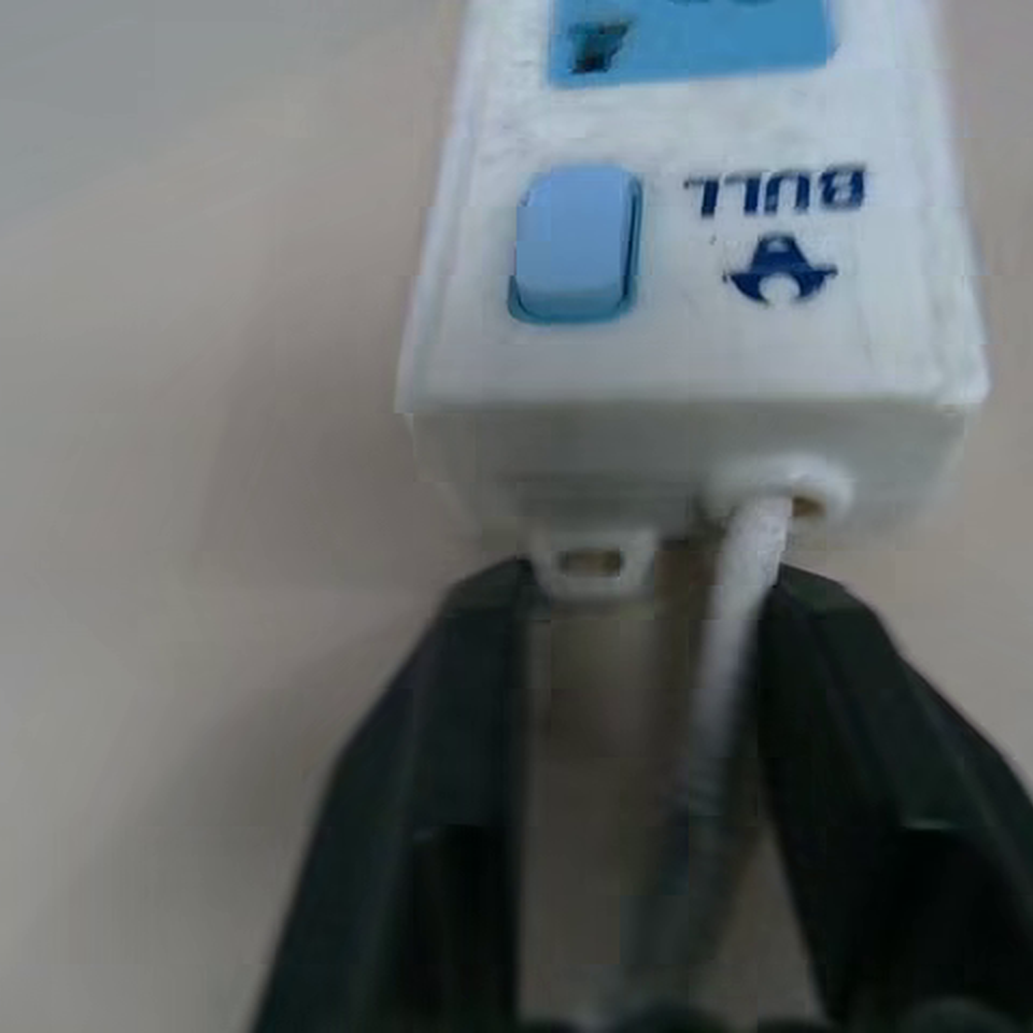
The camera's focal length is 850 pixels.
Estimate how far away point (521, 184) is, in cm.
10.0
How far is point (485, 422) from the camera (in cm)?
9.0
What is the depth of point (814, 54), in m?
0.10
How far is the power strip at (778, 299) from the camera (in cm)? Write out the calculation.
Real size ≈ 6.0 cm
Edges: (414, 299), (975, 299)
Size in pixels = 975 - 414 = 561 px
Depth = focal length · real size / size in pixels = 850 · 6.0 / 561 = 9.1 cm
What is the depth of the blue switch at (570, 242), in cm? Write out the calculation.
Real size ≈ 1.3 cm
Edges: (517, 238), (633, 247)
Size in pixels = √((633 - 517)² + (247 - 238)²) = 116 px
Depth = focal length · real size / size in pixels = 850 · 1.3 / 116 = 9.5 cm
